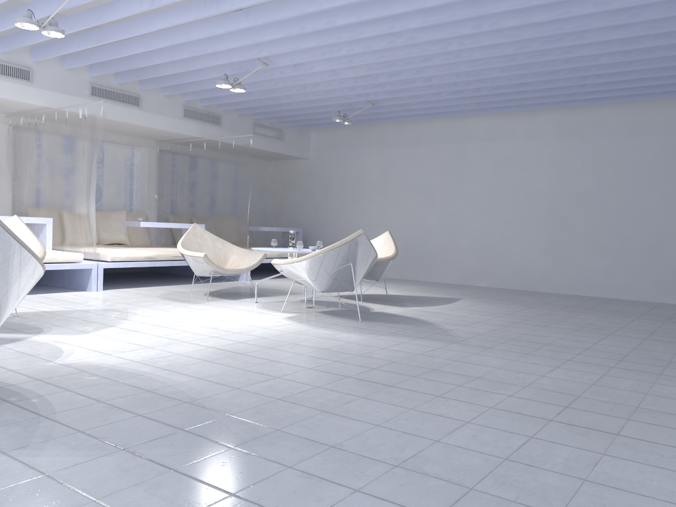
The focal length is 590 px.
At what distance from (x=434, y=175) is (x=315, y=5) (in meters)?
4.88

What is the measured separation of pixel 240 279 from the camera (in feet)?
25.9

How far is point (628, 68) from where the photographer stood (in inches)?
230

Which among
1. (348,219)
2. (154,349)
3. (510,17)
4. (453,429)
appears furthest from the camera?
(348,219)

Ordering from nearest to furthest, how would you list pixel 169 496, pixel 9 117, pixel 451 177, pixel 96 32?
pixel 169 496, pixel 96 32, pixel 9 117, pixel 451 177

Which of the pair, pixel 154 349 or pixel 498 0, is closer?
pixel 154 349

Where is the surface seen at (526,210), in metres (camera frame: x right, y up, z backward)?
(2.67, 0.61, -8.29)

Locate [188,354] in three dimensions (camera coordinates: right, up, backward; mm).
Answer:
(-849, -576, -3325)

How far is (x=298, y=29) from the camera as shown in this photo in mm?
5145

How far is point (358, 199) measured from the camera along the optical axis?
9936mm

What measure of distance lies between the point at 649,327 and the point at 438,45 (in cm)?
317

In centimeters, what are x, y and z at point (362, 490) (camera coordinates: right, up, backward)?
(7, -68, -167)

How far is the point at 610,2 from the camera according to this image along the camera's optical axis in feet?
14.2

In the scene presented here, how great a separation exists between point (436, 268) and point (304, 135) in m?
3.39

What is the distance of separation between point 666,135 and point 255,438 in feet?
23.4

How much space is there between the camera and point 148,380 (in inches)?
108

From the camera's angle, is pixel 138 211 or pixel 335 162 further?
pixel 335 162

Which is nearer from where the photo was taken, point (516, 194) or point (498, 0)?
point (498, 0)

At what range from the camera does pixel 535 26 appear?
4.99 m

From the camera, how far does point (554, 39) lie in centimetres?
524

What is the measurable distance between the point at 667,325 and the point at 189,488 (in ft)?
16.3

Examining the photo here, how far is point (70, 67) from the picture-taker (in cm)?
661

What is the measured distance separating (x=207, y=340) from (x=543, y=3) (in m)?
3.38
